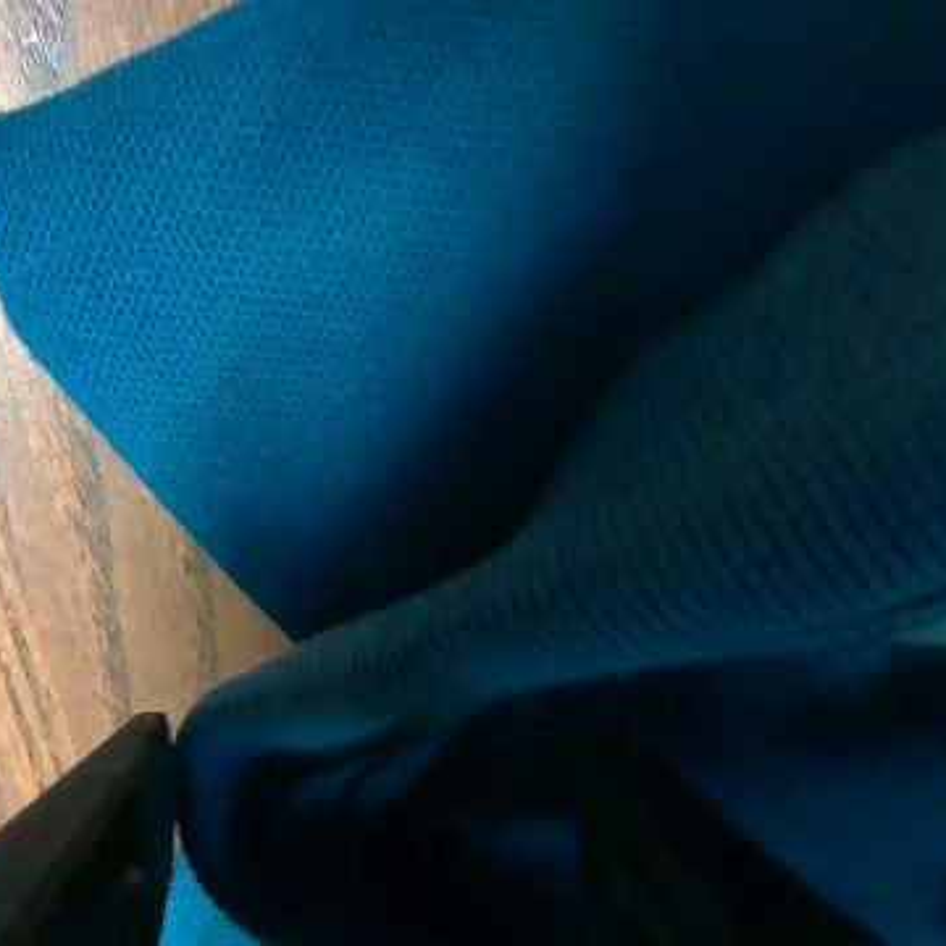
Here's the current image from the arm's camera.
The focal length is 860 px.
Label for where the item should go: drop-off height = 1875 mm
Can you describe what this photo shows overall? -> This is a close-up of blue knit fabric, probably a garment, folded over itself on a wooden surface. The upper left part is bright blue with a fine mesh-like texture, while the folds to the right and below are in deep shadow. Dark gripper parts are visible along the bottom.
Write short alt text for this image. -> Close-up of folded blue knit fabric on a wood-grain surface, with dark gripper parts at the bottom.
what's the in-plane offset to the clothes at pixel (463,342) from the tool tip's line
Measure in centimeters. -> 1 centimeter to the right and 5 centimeters up
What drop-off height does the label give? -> The label gives a drop-off height of 1875 mm.
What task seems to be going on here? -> Handling or folding cloth
